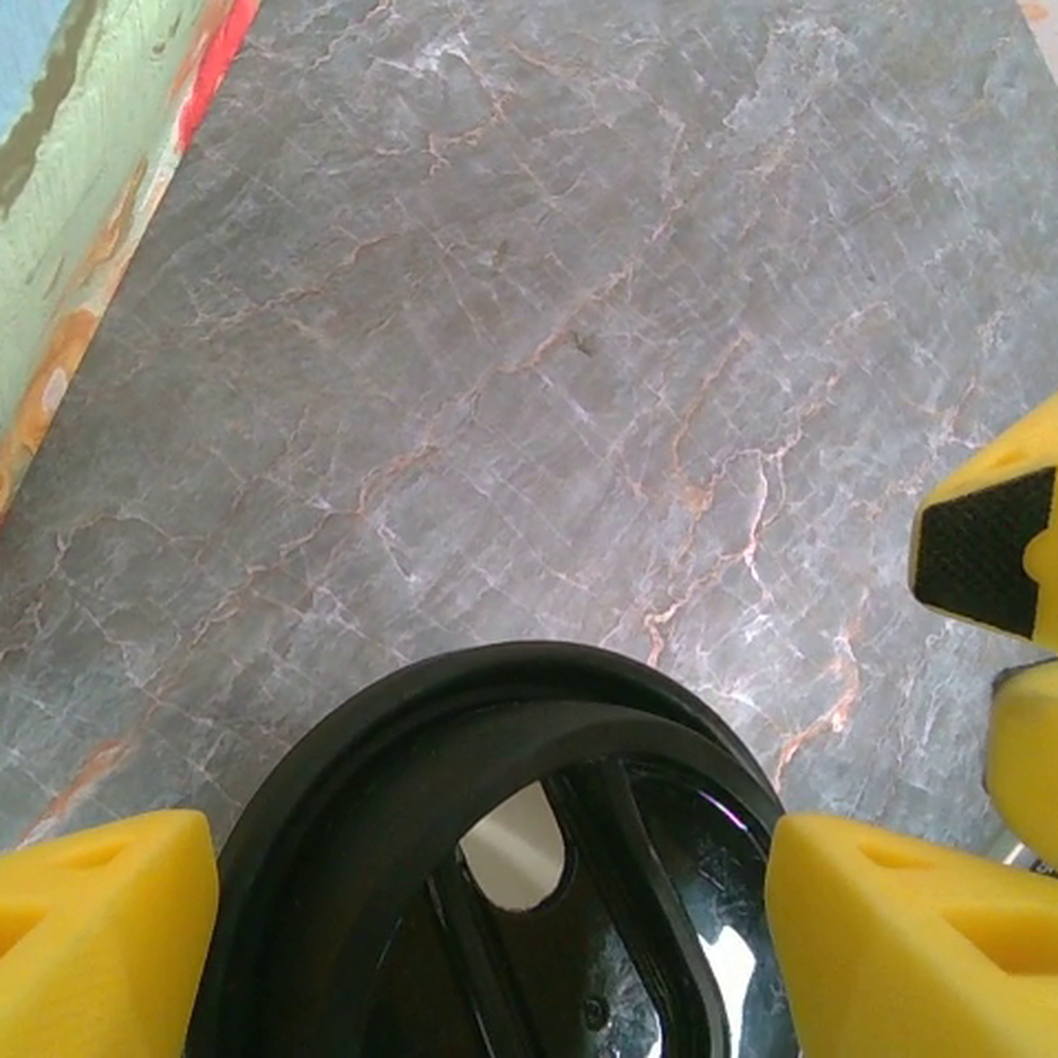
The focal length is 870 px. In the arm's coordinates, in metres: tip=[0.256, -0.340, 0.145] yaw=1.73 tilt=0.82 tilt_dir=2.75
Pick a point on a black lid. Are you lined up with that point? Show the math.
Black lid: pixel (426, 761)
Going straight down, the gripper lands at: (467, 845)
Gap right in the image ≈ -0.004 m
Gap up in the image ≈ 0.009 m
Image right, in the arm's axes = (cos(yaw), sin(yaw)) = (cos(1.73), sin(1.73)) = (-0.159, 0.987)
Image up, in the arm's axes = (-sin(yaw), cos(yaw)) = (-0.987, -0.159)
Move = gap right · image right + gap up · image up = -0.004 · (-0.159, 0.987) + 0.009 · (-0.987, -0.159) = (-0.008, -0.005) m
Goal = tip + move = (0.256, -0.340) + (-0.008, -0.005) = (0.248, -0.345) m
Length of the move = √((-0.008)² + (-0.005)²) = 0.009 m
Lined up (within 0.02 m)? 0.009 < 0.02, so yes
